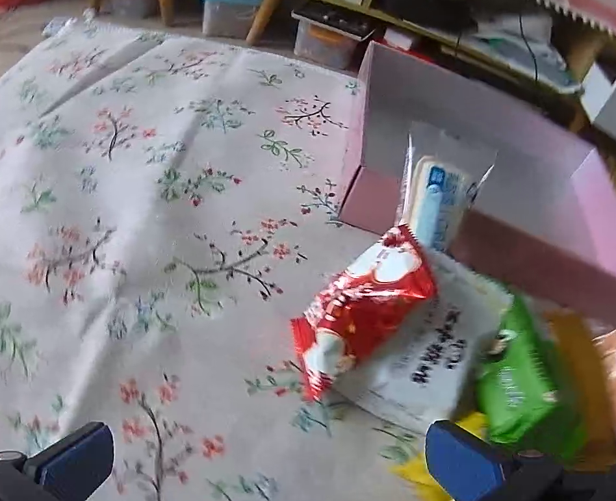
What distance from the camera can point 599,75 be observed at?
87.2 cm

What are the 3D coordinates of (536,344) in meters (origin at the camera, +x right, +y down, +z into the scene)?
(0.108, 0.041, 0.207)

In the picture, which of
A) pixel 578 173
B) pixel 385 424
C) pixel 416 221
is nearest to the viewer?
pixel 385 424

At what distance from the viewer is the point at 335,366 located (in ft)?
0.649

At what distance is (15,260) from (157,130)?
0.429 ft

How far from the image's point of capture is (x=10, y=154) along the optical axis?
0.256 metres

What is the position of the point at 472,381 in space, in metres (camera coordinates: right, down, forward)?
(0.078, 0.059, 0.211)

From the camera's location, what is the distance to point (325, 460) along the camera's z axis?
191mm

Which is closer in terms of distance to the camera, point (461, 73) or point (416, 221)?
point (416, 221)

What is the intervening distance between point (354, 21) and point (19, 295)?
3.240 ft

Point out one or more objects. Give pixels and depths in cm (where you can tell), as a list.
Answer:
- pink open box [559, 236]
- red packet [361, 310]: 19.7 cm
- white packet [429, 362]: 20.5 cm
- blue-white packet [442, 193]: 23.9 cm
- cloth [78, 197]: 24.7 cm

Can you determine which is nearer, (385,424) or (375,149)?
(385,424)

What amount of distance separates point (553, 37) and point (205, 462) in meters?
1.201

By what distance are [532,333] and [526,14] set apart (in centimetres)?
99.8

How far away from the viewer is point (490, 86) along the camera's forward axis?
3.349ft

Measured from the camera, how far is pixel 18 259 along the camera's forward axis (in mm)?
211

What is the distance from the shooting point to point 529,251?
277 millimetres

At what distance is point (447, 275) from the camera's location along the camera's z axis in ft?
0.709
